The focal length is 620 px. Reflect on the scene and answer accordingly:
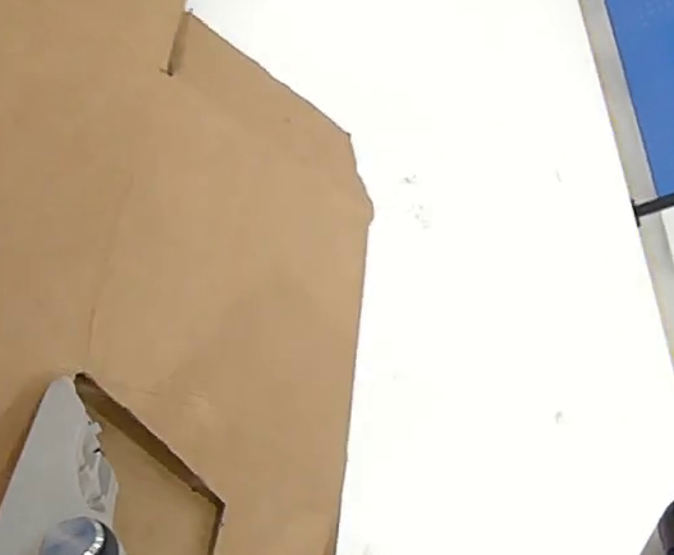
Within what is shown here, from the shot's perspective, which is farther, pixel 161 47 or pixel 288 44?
pixel 288 44

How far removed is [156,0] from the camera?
185mm

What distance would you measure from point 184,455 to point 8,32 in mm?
104

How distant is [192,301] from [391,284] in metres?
0.092

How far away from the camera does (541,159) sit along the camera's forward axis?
372mm

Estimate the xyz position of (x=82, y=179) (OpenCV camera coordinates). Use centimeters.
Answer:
(-6.0, -2.2, 15.5)

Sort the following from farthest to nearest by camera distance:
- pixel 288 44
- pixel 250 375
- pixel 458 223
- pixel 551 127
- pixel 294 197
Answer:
pixel 551 127, pixel 458 223, pixel 288 44, pixel 294 197, pixel 250 375

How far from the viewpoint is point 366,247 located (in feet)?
0.713

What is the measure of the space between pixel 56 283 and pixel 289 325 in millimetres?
62

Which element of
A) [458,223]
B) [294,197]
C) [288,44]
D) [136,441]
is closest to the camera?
[136,441]

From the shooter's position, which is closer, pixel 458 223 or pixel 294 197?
pixel 294 197

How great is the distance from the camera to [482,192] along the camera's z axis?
0.307 metres

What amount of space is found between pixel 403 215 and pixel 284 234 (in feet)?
0.248

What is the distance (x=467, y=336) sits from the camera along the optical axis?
265 millimetres

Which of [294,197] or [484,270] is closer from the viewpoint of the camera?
[294,197]

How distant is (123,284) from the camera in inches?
6.06

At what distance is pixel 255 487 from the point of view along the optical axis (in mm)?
162

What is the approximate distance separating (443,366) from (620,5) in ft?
10.217

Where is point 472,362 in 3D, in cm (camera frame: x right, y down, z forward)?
(5.4, 3.8, 26.3)

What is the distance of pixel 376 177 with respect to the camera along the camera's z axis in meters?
0.248

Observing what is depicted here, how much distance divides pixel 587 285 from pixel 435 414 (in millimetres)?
191

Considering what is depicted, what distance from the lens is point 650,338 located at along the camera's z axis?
446 mm

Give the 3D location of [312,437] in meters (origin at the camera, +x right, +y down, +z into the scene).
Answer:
(-0.010, 0.047, 0.179)
